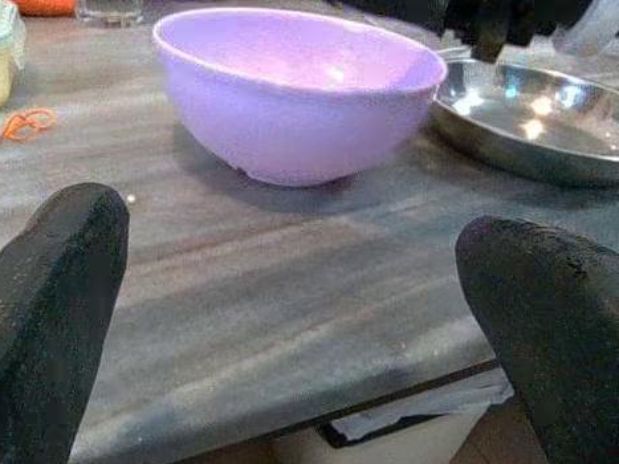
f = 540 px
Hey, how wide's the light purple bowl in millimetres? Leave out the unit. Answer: 121
